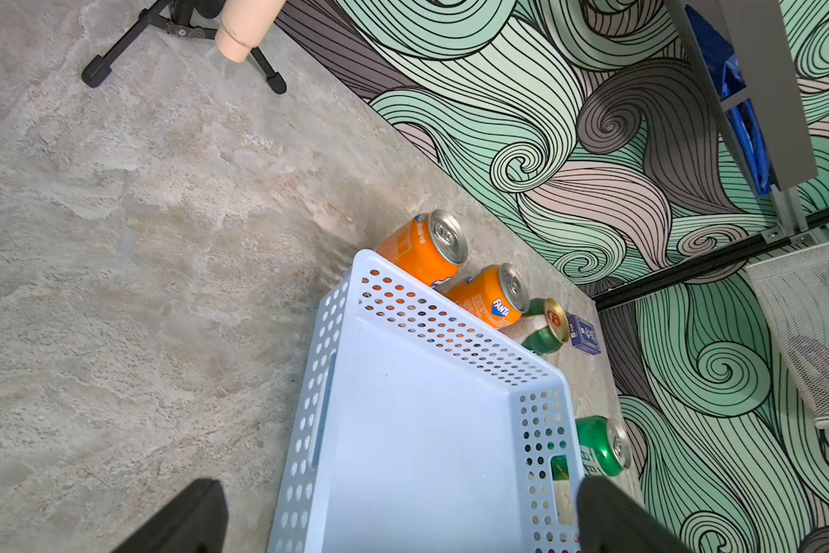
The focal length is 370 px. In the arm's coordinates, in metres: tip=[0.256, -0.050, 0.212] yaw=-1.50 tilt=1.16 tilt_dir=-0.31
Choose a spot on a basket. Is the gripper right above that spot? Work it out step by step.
Basket: at (422, 436)
Going straight down, the gripper lands at: (183, 516)
Error right in the picture ≈ 0.207 m
Error up in the picture ≈ 0.070 m
Picture right, in the arm's axes = (cos(yaw), sin(yaw)) = (cos(-1.50), sin(-1.50)) = (0.071, -0.997)
Picture up, in the arm's axes = (-sin(yaw), cos(yaw)) = (0.997, 0.071)
Move = error right × picture right + error up × picture up = 0.207 × (0.071, -0.997) + 0.070 × (0.997, 0.071) = (0.084, -0.201) m
New position = tip + move = (0.256, -0.050) + (0.084, -0.201) = (0.340, -0.251) m
Distance to move = √(0.084² + (-0.201)²) = 0.218 m
Lined up (within 0.02 m)? 0.218 ≥ 0.02, so no
